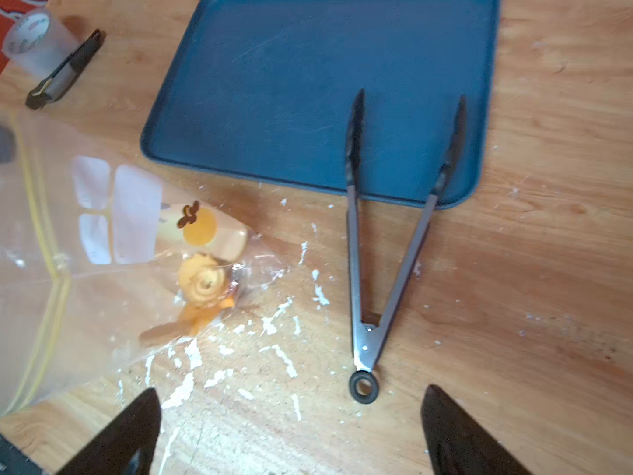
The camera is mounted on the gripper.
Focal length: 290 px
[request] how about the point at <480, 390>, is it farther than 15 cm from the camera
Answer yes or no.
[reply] yes
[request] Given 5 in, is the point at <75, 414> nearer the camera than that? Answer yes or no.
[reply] no
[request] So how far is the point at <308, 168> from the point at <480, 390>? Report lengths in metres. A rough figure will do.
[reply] approx. 0.23 m
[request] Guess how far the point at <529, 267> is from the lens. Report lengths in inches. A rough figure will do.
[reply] approx. 10 in
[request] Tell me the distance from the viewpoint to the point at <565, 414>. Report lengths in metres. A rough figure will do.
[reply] approx. 0.23 m
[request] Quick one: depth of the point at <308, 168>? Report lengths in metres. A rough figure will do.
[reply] approx. 0.31 m
